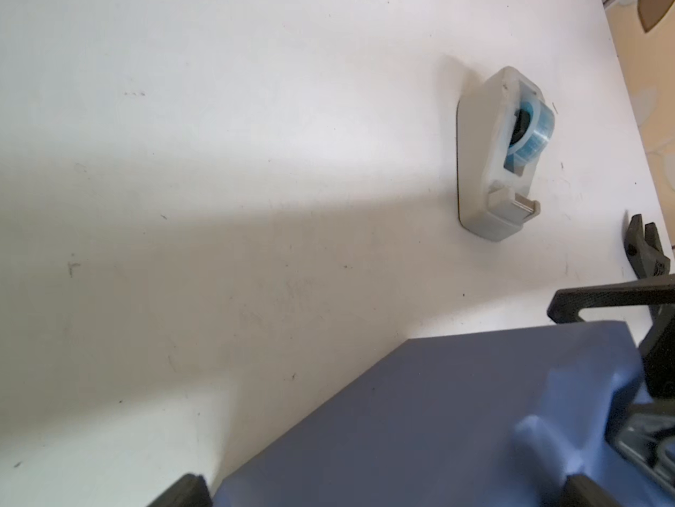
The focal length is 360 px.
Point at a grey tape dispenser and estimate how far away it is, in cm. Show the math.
Location: (496, 153)
Edges: (456, 154), (542, 154)
Size in pixels = 542 - 456 = 86 px
Actual size ≈ 6.6 cm
Distance = focal length * actual size / size in pixels = 360 * 6.6 / 86 = 27.6 cm
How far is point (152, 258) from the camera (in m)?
0.169
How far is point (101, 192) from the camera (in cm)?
16.2
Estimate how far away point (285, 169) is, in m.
0.213
